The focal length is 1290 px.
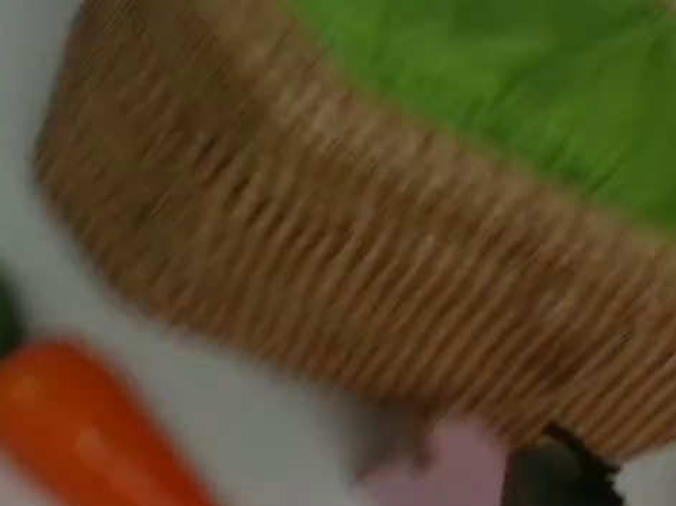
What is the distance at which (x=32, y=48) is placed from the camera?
1.517ft

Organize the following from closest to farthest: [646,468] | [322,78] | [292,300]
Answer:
[322,78] → [292,300] → [646,468]

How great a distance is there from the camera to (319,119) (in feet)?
1.16

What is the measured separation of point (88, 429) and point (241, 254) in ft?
0.24

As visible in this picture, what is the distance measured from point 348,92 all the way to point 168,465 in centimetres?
11.8

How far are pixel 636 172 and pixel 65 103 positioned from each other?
251mm

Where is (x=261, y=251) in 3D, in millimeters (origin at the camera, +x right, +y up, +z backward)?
(-23, 0, -392)

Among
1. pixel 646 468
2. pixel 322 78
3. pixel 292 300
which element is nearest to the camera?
pixel 322 78

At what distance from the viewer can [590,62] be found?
1.784 ft

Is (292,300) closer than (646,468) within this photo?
Yes

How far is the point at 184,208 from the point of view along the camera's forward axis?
1.302 ft

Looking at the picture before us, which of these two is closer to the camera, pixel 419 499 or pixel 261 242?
pixel 261 242

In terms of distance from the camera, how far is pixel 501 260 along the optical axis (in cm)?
39.0

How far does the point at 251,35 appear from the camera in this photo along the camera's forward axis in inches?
14.14

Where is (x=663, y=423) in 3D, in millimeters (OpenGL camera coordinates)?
(111, -59, -465)

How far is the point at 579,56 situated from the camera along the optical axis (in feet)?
1.78

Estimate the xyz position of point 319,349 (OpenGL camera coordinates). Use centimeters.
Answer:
(-0.6, -3.2, -43.8)

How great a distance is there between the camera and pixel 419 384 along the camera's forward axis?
45.6 cm

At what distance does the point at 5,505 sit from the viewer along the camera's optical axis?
0.36 metres

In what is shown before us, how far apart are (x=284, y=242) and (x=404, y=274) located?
3.8cm

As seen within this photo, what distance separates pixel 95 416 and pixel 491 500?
0.14 meters

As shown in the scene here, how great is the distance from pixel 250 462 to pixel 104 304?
2.76 inches

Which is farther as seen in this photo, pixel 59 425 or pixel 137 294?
pixel 137 294
